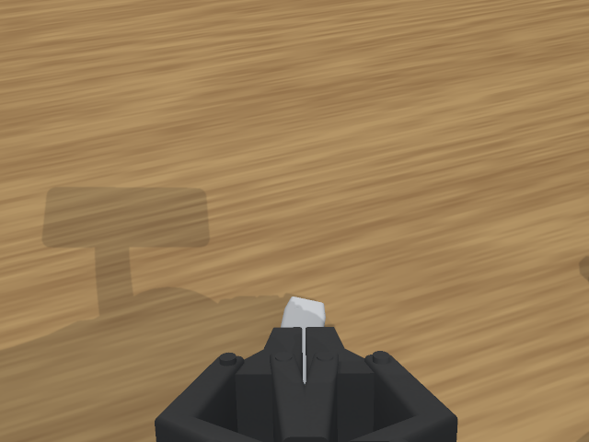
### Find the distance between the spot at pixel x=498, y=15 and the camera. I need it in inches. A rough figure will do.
12 inches

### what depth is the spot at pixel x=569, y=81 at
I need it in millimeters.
280 millimeters

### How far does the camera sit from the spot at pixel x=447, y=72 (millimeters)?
278 millimeters

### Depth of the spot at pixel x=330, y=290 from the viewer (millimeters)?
203 millimeters

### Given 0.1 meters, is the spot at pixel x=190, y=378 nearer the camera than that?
nope

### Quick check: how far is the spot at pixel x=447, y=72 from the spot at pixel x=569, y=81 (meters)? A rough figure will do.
0.08 meters

